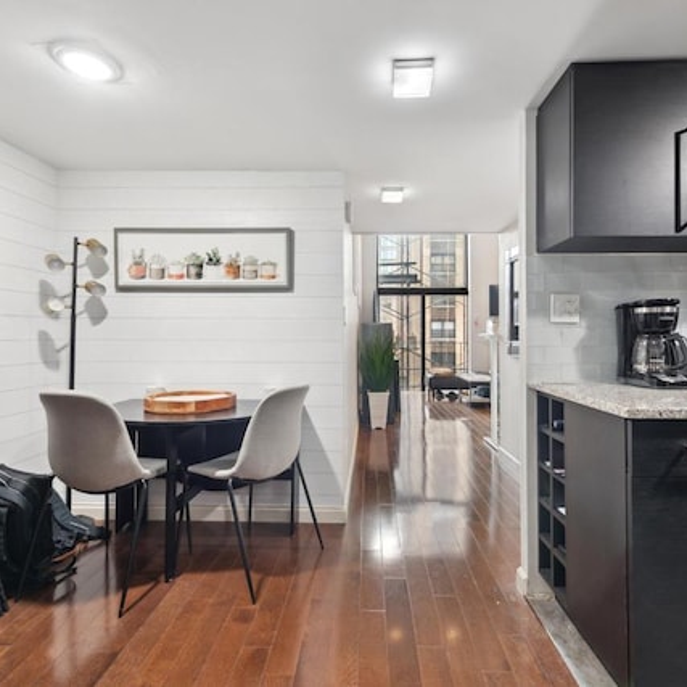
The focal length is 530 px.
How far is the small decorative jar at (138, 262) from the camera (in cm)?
337.5
